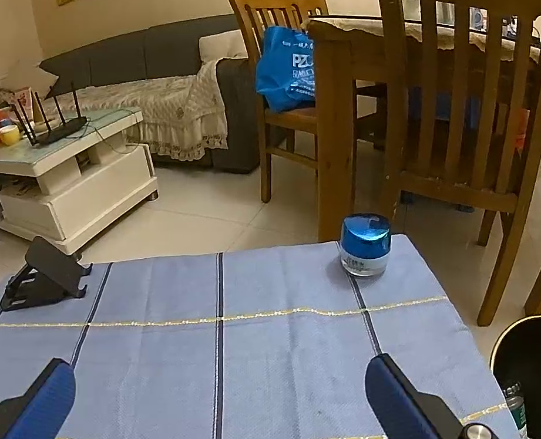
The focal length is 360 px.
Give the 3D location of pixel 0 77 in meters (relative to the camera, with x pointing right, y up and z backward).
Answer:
(-2.508, 1.483, -2.580)

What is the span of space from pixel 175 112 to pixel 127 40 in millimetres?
1250

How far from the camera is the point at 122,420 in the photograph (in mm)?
274

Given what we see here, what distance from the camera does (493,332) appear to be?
0.868 m

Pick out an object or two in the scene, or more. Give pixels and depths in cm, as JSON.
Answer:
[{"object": "blue-capped jar", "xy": [366, 246], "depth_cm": 41.3}, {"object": "blue tablecloth", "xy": [215, 378], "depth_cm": 31.8}]

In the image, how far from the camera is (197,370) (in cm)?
32.5

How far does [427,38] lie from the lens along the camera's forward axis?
0.615m

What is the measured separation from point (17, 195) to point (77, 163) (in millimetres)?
317

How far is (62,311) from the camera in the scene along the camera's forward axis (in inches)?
15.81

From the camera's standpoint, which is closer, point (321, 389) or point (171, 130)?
point (321, 389)

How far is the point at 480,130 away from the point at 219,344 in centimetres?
68.0

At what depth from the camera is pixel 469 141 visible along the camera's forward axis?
29.22 inches

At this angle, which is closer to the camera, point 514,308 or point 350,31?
point 350,31

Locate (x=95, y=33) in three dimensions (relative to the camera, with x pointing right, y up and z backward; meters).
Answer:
(-1.466, 1.705, -2.634)

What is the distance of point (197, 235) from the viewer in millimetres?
1377

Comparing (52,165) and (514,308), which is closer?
(514,308)

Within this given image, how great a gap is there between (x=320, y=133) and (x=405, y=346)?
64.4 centimetres

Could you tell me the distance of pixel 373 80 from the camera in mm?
761
